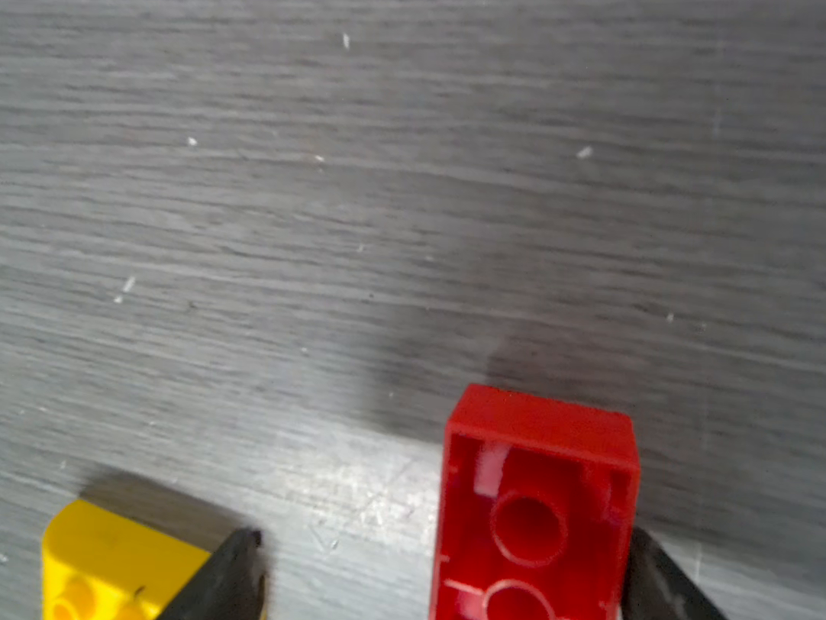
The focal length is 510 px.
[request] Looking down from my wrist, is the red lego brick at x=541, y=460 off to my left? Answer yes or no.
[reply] no
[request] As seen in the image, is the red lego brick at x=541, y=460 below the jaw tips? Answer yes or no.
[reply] no
